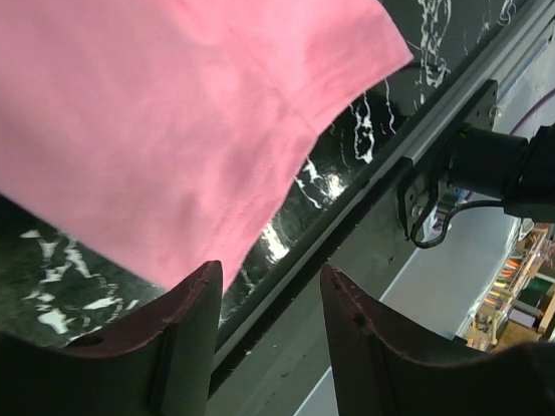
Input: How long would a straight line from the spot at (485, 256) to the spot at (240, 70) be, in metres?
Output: I get 0.672 metres.
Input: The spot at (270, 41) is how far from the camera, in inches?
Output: That's 7.6 inches.
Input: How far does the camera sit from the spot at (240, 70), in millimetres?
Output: The depth is 187 millimetres.
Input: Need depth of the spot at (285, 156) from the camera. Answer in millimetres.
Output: About 217 millimetres from the camera.
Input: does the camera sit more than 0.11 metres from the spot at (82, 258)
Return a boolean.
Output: True
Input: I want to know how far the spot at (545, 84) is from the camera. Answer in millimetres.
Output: Its depth is about 612 millimetres.
